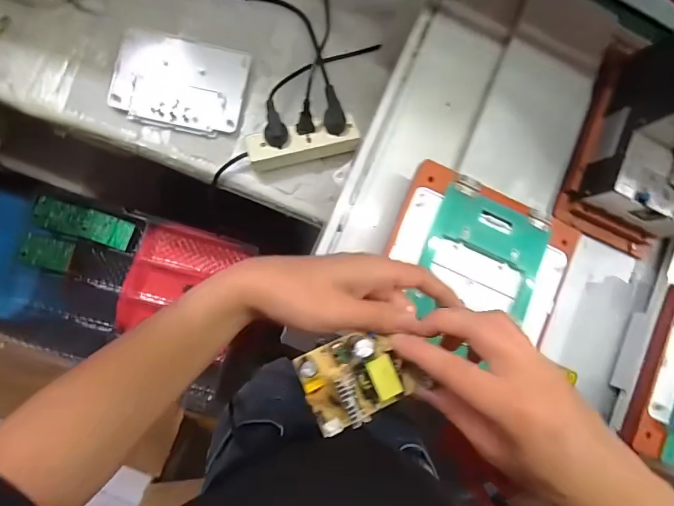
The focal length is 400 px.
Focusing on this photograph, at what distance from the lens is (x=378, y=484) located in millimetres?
322

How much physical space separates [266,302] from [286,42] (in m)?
0.512

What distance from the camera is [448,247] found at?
1.417 ft

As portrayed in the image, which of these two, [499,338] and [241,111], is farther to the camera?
[241,111]

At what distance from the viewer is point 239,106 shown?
61.7cm

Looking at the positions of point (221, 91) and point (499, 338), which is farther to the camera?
point (221, 91)

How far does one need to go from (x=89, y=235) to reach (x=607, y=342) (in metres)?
0.947

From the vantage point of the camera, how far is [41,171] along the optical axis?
86.1 cm

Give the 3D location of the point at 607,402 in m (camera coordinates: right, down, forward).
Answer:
(0.345, 0.191, 0.508)

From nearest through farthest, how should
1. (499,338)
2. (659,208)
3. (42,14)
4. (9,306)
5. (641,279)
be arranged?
(499,338) < (659,208) < (641,279) < (42,14) < (9,306)

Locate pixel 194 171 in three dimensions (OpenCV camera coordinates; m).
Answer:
(-0.219, -0.125, 0.613)

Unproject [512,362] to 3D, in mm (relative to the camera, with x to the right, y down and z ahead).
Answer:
(108, 67, 244)

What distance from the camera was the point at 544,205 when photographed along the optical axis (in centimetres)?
48.5

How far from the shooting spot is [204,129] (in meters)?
0.601

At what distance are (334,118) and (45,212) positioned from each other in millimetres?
665

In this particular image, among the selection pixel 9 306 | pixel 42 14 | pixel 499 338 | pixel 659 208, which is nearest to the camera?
pixel 499 338

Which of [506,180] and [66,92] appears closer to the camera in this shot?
[506,180]

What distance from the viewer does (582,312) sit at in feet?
1.693

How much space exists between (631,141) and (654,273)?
188 mm

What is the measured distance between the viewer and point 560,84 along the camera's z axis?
497mm

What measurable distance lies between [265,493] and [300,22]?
64.2cm

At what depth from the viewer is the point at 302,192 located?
62.9cm

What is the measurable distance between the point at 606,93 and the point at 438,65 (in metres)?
0.221
